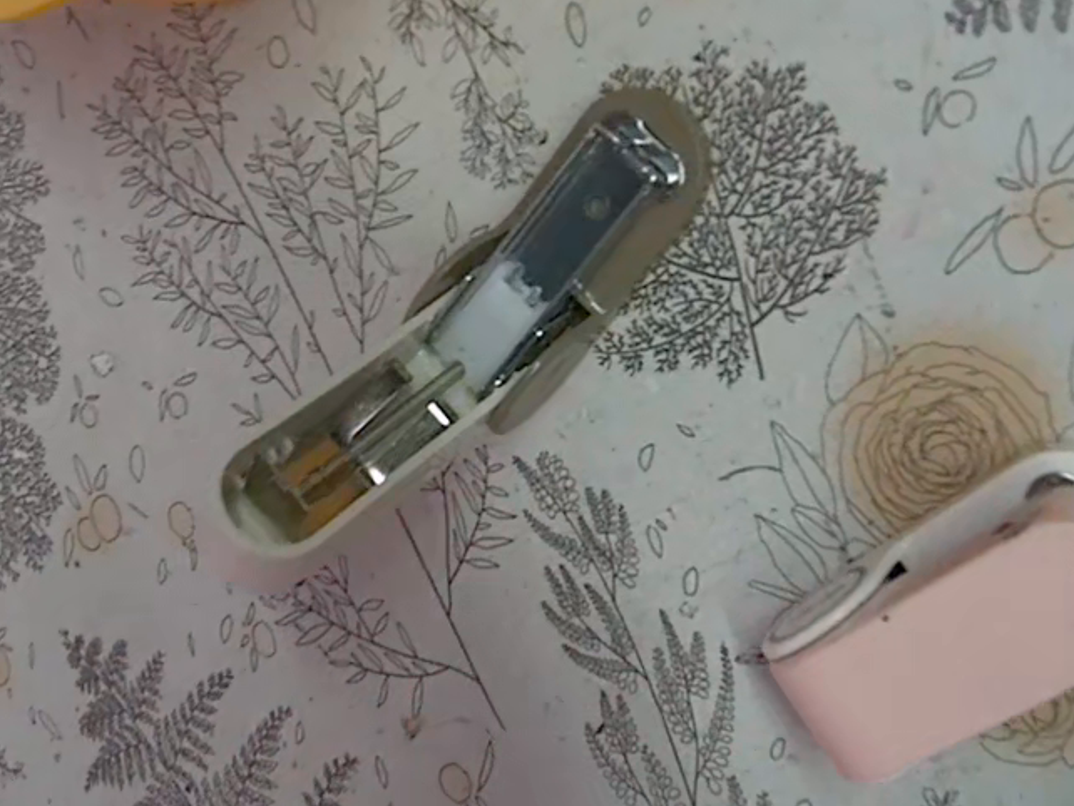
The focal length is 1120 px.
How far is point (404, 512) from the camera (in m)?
0.249
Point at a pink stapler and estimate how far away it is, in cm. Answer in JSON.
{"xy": [1001, 604], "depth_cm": 16.5}
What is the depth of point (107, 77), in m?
0.266
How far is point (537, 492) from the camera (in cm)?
23.5
